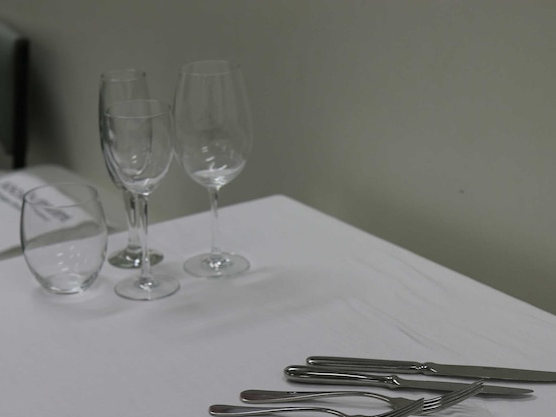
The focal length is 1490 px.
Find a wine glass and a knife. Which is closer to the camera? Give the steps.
Wine glass: at (213, 144), depth: about 145.3 cm
Knife: at (443, 370), depth: about 127.2 cm
Depths: 127.2 < 145.3
Closer to the camera: knife
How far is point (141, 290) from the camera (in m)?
1.47
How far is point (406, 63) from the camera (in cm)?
166.3
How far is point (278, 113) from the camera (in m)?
1.94
